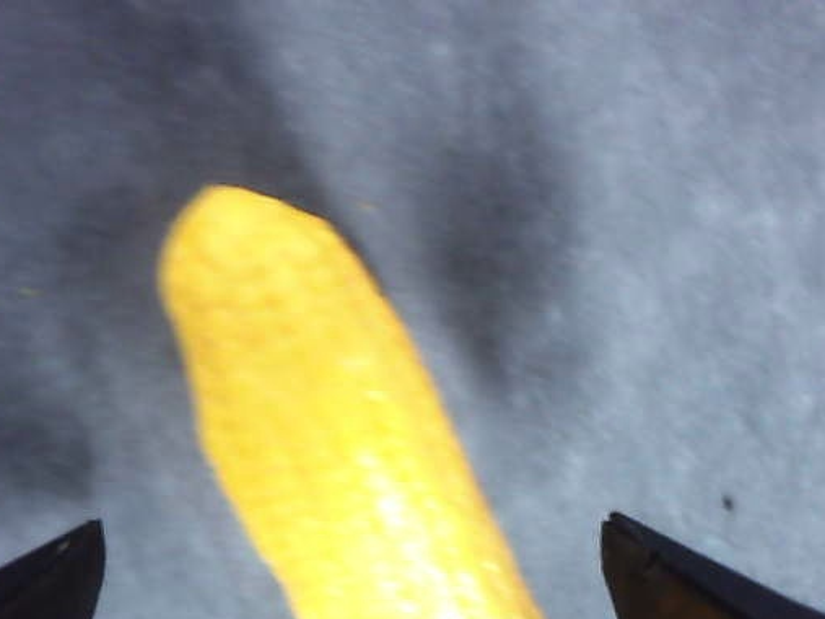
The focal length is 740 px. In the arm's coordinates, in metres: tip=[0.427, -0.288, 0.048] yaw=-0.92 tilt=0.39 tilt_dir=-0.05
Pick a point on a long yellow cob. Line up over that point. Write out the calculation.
Long yellow cob: at (360, 522)
Where the gripper would land: (355, 541)
Offset right in the image ≈ -0.001 m
Offset up in the image ≈ 0.006 m
Image right, in the arm's axes = (cos(yaw), sin(yaw)) = (cos(-0.92), sin(-0.92)) = (0.606, -0.796)
Image up, in the arm's axes = (-sin(yaw), cos(yaw)) = (0.796, 0.606)
Move = offset right × image right + offset up × image up = -0.001 × (0.606, -0.796) + 0.006 × (0.796, 0.606) = (0.004, 0.004) m
New position = tip + move = (0.427, -0.288) + (0.004, 0.004) = (0.431, -0.284) m
Length of the move = √(0.004² + 0.004²) = 0.006 m
Lined up already (within 0.02 m)? 0.006 < 0.02, so yes
